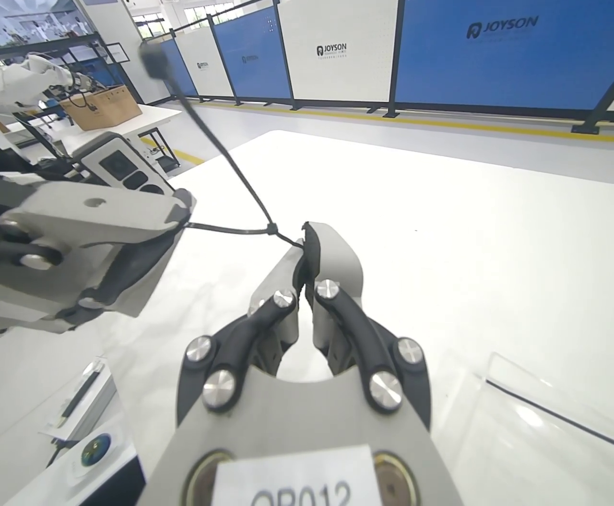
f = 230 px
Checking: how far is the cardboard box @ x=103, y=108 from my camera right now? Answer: 1174 mm
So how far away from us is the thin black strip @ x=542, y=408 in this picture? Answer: 155 mm
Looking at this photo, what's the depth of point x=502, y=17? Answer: 1384 mm
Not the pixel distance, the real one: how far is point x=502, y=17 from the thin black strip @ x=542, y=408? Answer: 2258 mm
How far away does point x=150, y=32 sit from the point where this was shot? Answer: 3405 mm
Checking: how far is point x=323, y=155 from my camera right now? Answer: 492 mm
